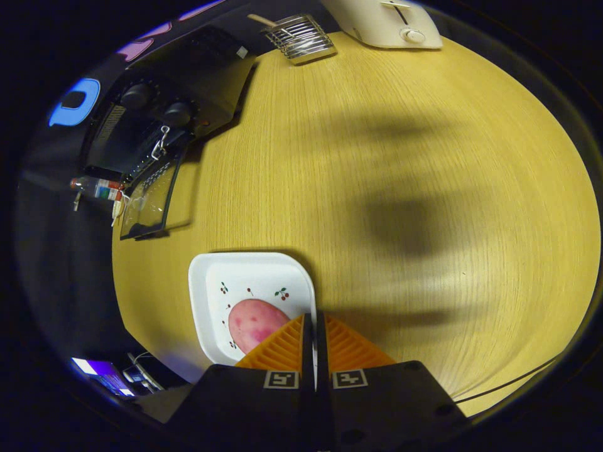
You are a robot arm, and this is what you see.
Q1. How far is pixel column 211, row 319 to pixel column 377, row 333 (centimetres)?
A1. 18.4

Q2. Give me the range from the camera to pixel column 211, row 319. Answer in centimetres.
A2. 19.9

Q3. How far away from the viewer does pixel column 377, row 333 sit (centimetres)?
A3. 13.2

Q4. i need the depth for pixel column 318, row 210
Answer in centimetres.
A4. 16.6

Q5. Looking at this photo, what's the depth of pixel column 272, row 106 (centimetres)?
A5. 20.7

Q6. depth of pixel column 201, row 331
Answer in centimetres.
A6. 18.6

Q7. What is the distance between the camera and pixel column 275, row 187 (centimetres)?
A7. 18.9

